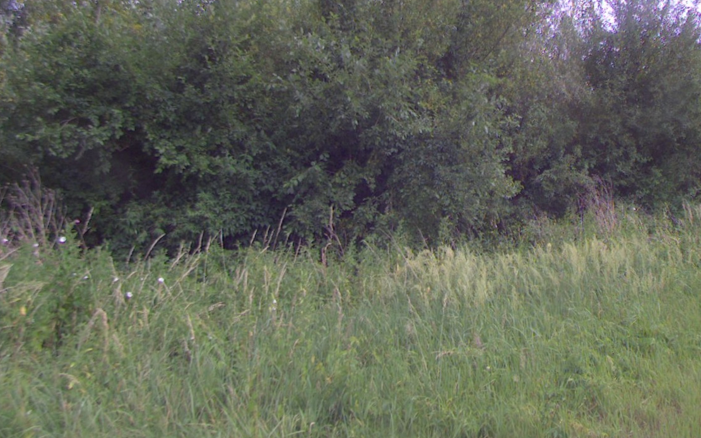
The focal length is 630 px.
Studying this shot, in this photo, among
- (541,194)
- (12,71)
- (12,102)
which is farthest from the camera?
(541,194)

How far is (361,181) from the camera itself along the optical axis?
11591 millimetres

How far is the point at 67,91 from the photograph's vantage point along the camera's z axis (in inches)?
401

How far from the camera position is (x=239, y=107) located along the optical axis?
12.1 metres

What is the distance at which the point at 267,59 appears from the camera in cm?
1147

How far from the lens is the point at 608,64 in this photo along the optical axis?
16.6 m

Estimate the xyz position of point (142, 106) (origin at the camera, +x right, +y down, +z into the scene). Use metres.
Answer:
(-3.41, -1.80, 10.75)

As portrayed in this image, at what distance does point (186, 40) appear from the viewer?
33.9ft

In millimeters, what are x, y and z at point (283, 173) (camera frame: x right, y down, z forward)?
(-1155, -770, 11224)

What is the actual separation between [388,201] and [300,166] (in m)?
1.73

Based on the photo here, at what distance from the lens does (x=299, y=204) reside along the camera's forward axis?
10513 millimetres

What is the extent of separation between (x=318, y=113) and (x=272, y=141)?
1072 millimetres

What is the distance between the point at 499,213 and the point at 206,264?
24.2 ft

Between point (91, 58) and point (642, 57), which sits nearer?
point (91, 58)

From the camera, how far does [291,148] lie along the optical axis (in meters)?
11.3

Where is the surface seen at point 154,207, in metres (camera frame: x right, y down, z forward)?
(-3.26, -0.19, 10.96)

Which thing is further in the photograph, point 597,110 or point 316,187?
point 597,110

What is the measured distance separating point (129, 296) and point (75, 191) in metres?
5.74

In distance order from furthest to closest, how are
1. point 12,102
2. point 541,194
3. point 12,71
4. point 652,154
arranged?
point 652,154 > point 541,194 > point 12,71 > point 12,102

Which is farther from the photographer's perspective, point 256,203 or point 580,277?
point 256,203

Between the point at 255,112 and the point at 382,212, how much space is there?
3.02m

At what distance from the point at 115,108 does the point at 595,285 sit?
7.46m

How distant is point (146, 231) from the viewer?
35.6 feet
